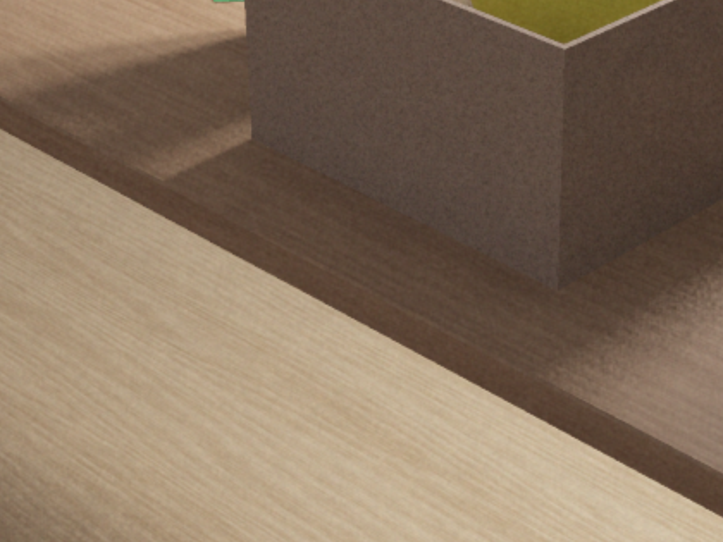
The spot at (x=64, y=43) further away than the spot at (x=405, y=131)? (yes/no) Yes.
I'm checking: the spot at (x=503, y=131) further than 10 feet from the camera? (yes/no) No.
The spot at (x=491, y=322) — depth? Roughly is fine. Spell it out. Four feet.
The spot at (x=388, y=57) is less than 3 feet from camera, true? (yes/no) No.
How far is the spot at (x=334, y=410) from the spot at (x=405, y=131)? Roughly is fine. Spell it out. Four feet.
